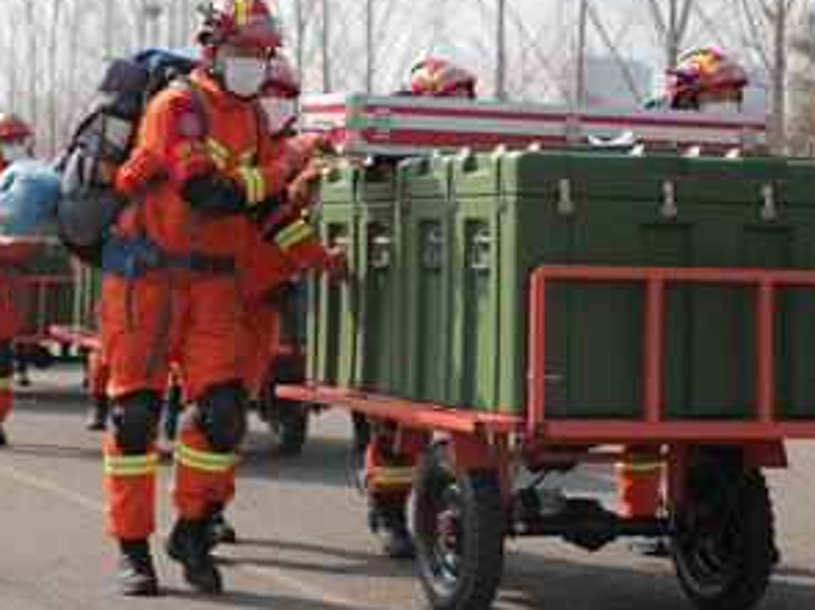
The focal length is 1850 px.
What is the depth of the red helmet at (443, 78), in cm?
916.4
